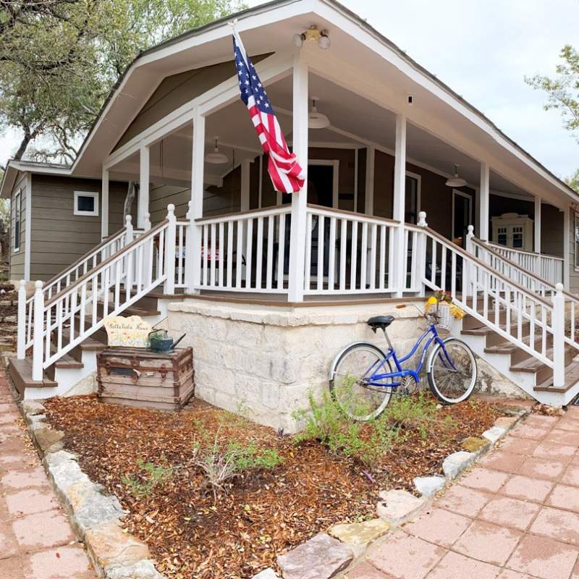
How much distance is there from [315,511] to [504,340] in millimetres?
3578

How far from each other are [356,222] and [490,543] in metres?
2.89

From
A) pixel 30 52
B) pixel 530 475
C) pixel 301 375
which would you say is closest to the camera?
pixel 530 475

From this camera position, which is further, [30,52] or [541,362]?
[30,52]

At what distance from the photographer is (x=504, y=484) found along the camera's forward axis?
3111mm

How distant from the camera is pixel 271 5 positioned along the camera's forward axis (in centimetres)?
372

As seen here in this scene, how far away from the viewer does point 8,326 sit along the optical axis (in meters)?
7.49

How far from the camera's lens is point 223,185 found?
823cm

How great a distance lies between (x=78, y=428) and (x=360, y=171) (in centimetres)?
517

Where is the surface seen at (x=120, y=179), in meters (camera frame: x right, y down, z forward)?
(-3.28, -2.14, 9.57)

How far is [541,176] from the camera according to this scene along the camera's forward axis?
321 inches

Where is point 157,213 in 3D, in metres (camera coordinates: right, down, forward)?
(-2.63, -1.51, 9.84)

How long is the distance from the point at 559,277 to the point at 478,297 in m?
5.12

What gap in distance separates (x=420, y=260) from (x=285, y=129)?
8.45 ft

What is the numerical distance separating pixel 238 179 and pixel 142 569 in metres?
6.49

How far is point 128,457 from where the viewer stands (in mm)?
3209

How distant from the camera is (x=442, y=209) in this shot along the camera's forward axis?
8953 mm

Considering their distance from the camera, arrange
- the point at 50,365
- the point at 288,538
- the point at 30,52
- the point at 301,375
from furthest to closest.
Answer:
the point at 30,52 > the point at 50,365 > the point at 301,375 > the point at 288,538

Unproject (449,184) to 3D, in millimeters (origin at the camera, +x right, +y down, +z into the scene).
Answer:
(2669, -1749, 8250)

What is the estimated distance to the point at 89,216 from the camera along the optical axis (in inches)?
388

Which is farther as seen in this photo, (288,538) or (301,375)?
(301,375)

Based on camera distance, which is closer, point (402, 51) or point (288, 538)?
point (288, 538)

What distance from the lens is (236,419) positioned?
4.08 m
